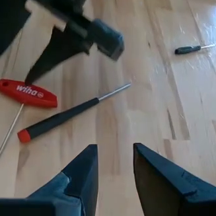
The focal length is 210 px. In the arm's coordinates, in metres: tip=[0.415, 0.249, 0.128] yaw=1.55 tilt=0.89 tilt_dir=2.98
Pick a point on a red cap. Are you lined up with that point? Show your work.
Red cap: pixel (24, 136)
Where the gripper would land if lowered straight down: (84, 196)
Error right in the picture ~ -0.069 m
Error up in the picture ~ 0.058 m
Picture right, in the arm's axes = (cos(yaw), sin(yaw)) = (cos(1.55), sin(1.55)) = (0.021, 1.000)
Picture up, in the arm's axes = (-sin(yaw), cos(yaw)) = (-1.000, 0.021)
Move = error right * picture right + error up * picture up = -0.069 * (0.021, 1.000) + 0.058 * (-1.000, 0.021) = (-0.059, -0.068) m
New position = tip + move = (0.415, 0.249) + (-0.059, -0.068) = (0.356, 0.181) m
Length of the move = sqrt((-0.059)**2 + (-0.068)**2) = 0.090 m
Lined up (within 0.02 m)? 0.090 >= 0.02, so no
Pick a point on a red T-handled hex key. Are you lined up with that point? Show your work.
Red T-handled hex key: pixel (25, 94)
Where the gripper would land if lowered straight down: (84, 196)
Error right in the picture ~ -0.076 m
Error up in the picture ~ 0.110 m
Picture right, in the arm's axes = (cos(yaw), sin(yaw)) = (cos(1.55), sin(1.55)) = (0.021, 1.000)
Picture up, in the arm's axes = (-sin(yaw), cos(yaw)) = (-1.000, 0.021)
Move = error right * picture right + error up * picture up = -0.076 * (0.021, 1.000) + 0.110 * (-1.000, 0.021) = (-0.112, -0.074) m
New position = tip + move = (0.415, 0.249) + (-0.112, -0.074) = (0.303, 0.175) m
Length of the move = sqrt((-0.112)**2 + (-0.074)**2) = 0.134 m
Lined up (within 0.02 m)? 0.134 >= 0.02, so no
